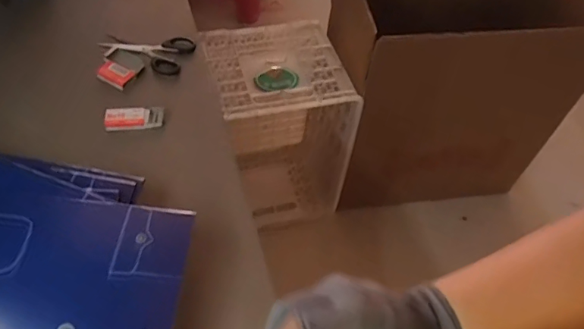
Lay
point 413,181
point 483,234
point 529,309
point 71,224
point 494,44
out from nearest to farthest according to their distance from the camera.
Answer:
point 529,309 → point 71,224 → point 494,44 → point 413,181 → point 483,234

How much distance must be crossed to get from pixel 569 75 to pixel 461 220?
625 millimetres

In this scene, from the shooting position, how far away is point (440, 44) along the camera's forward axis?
3.336 ft

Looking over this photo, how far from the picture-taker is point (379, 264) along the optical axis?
4.436 ft

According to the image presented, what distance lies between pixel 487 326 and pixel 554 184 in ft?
4.642

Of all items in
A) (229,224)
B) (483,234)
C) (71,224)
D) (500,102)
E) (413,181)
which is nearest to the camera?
(71,224)

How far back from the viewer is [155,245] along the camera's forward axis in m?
0.501

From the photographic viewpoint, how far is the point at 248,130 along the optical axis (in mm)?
1524

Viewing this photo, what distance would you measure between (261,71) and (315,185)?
1.591ft

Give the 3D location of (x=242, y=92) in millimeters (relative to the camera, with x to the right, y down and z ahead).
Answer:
(-110, -159, 1081)

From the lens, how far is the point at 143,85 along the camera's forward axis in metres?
0.726

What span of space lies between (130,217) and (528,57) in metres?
0.901

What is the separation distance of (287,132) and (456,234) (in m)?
0.634

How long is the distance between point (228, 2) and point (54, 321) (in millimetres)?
1476

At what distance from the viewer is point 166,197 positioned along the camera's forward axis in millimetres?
606

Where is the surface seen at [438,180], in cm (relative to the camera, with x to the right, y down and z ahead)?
(40.2, 4.3, 134.3)

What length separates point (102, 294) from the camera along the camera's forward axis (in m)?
0.467

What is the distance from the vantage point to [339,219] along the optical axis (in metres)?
1.397

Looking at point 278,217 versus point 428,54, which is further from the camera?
point 278,217

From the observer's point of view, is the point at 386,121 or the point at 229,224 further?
the point at 386,121

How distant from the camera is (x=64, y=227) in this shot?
19.95 inches

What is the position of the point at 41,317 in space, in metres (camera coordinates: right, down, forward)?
(-0.232, 0.141, 0.451)

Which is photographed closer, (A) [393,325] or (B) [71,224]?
(A) [393,325]
